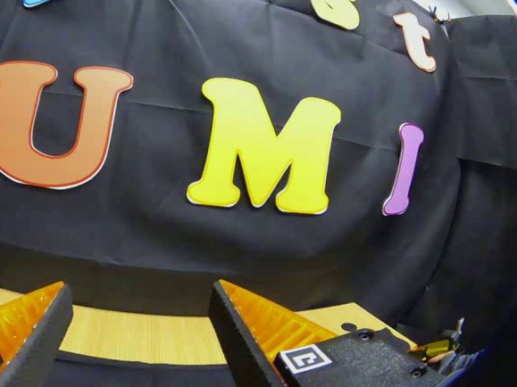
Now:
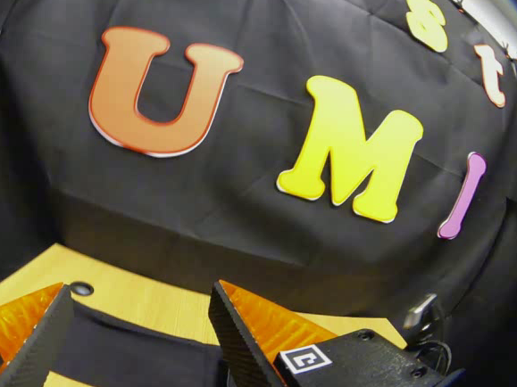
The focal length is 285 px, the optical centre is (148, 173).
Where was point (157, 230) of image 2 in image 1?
[78, 261]
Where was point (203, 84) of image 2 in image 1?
[94, 108]
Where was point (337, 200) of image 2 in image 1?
[257, 201]
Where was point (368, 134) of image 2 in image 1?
[278, 128]
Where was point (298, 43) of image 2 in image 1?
[189, 47]
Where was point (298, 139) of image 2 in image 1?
[202, 148]
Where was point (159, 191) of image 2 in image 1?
[69, 222]
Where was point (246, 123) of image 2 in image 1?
[145, 140]
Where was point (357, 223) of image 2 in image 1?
[286, 220]
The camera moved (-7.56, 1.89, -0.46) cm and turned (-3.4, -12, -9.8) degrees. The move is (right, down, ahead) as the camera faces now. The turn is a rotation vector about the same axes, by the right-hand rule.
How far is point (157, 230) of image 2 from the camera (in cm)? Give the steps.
Same point in image 1: (78, 261)
Lens distortion: too large to triangulate
Estimated depth: about 59.1 cm
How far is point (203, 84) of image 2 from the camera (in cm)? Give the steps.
Same point in image 1: (94, 108)
Lens distortion: too large to triangulate
Estimated depth: about 53.2 cm
